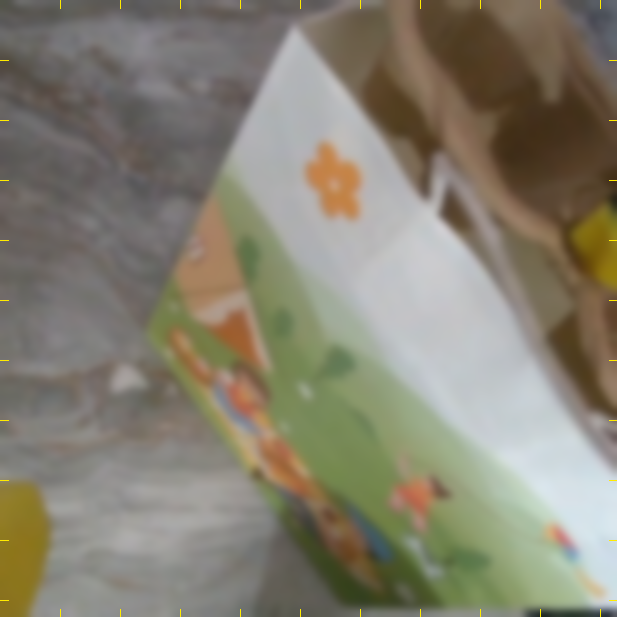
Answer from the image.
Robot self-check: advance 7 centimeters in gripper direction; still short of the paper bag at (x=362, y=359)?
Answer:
Yes
